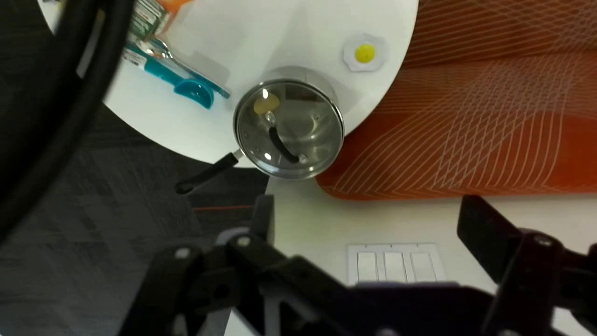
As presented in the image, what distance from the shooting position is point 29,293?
2712mm

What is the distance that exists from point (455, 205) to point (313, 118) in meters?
0.393

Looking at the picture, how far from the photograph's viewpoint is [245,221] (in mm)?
1981

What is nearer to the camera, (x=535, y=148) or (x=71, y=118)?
(x=71, y=118)

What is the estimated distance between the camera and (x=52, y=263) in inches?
95.16

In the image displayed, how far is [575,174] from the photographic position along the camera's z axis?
24.17 inches

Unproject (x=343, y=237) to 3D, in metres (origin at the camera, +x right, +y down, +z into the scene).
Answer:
(0.081, 0.130, 0.662)

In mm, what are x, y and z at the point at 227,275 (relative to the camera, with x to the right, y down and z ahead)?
(-24, 35, 112)

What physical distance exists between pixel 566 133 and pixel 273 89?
550 mm

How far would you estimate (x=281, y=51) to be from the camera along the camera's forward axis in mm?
500

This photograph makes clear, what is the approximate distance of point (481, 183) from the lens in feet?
2.084

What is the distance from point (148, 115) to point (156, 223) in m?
1.606

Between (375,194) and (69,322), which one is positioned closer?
(375,194)

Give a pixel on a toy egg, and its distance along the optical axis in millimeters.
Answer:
(365, 53), 487 millimeters

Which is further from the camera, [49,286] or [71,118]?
[49,286]

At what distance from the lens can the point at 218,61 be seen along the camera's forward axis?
520 mm

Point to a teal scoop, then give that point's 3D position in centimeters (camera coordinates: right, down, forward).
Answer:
[196,92], at (-16.7, -12.3, 54.3)

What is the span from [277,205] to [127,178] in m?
1.365

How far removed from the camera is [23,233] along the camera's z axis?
2248mm
